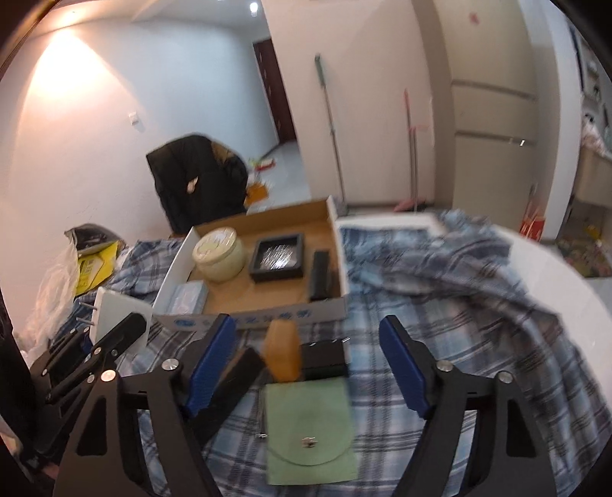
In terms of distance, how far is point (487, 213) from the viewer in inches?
39.52

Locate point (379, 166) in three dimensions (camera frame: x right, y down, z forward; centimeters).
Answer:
(51.2, -61.3, 148.6)

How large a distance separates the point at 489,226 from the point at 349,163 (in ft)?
4.666

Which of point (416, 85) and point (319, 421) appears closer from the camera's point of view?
point (319, 421)

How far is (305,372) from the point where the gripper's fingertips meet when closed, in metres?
0.079

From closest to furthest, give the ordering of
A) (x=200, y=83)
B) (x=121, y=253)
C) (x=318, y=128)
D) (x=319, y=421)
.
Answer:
(x=319, y=421) → (x=121, y=253) → (x=318, y=128) → (x=200, y=83)

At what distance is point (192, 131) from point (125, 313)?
259.7 cm

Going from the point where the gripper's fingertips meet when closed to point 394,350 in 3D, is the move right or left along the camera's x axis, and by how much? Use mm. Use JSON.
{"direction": "right", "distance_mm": 37}

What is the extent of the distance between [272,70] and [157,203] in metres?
3.220

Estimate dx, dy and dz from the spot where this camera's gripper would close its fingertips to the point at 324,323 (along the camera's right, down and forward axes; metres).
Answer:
(0.020, 0.035, 0.112)

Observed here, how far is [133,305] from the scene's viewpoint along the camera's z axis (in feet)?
0.486

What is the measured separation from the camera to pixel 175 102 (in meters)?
1.745

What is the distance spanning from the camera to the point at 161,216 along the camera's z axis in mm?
1815

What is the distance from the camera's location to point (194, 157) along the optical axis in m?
1.248

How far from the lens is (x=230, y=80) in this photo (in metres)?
2.533

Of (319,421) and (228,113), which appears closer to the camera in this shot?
(319,421)

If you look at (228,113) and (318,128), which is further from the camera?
(228,113)

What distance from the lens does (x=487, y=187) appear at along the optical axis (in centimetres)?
91.5

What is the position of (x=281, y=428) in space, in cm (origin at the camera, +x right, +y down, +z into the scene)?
(-1.9, 14.1, 15.2)

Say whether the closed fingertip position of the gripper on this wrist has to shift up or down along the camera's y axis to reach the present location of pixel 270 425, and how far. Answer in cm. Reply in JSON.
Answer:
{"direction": "down", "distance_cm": 10.3}

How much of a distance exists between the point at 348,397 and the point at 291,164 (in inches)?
125.51

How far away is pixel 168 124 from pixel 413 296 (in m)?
2.454

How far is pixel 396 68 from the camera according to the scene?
1013 millimetres

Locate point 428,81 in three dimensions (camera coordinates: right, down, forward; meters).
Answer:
(0.765, -1.074, 0.999)

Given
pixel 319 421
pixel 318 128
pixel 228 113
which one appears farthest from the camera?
pixel 228 113

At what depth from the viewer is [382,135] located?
133.9cm

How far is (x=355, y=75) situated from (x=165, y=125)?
1745 millimetres
